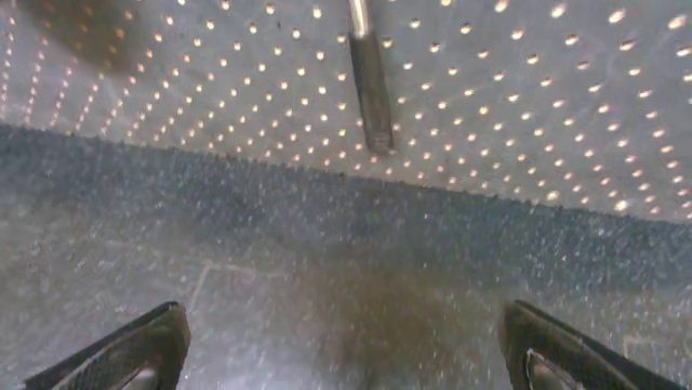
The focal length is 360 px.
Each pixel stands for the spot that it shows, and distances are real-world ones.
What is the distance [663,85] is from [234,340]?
298 mm

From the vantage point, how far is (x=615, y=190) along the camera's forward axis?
10.15 inches

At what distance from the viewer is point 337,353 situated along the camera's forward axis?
242 mm

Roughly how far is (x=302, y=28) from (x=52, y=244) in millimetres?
266

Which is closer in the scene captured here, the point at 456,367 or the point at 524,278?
the point at 456,367

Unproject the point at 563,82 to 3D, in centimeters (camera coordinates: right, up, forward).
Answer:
(12.0, 6.3, 19.2)

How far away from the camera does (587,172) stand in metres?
0.248

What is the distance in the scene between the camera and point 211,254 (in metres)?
0.278

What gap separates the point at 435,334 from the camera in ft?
0.808

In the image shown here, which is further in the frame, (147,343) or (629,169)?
(629,169)

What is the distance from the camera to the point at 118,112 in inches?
11.52

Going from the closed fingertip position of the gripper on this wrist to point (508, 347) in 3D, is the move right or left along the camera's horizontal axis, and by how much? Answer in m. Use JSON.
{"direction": "right", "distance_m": 0.044}

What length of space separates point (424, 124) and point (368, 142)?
44 mm

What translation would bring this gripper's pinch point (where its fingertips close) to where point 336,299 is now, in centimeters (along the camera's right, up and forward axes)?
(-0.5, -4.3, 15.9)

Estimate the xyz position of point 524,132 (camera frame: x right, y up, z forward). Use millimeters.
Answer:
(117, 43, 228)

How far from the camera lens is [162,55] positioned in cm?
23.2

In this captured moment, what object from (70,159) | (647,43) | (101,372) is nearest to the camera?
(101,372)

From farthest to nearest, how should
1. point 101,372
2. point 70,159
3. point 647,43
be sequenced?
point 70,159 → point 647,43 → point 101,372

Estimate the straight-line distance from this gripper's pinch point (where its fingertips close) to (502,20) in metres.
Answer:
0.156

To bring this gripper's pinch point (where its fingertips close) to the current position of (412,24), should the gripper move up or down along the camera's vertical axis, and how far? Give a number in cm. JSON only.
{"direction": "up", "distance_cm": 12.0}

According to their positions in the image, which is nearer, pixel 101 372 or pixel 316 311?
pixel 101 372

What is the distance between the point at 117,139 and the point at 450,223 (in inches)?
12.15

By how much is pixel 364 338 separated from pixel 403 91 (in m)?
0.167

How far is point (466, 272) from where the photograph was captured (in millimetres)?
264

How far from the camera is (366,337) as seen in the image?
247mm

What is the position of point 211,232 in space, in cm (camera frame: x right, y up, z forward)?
(-10.7, -2.7, 28.6)

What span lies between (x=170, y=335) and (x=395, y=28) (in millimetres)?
171
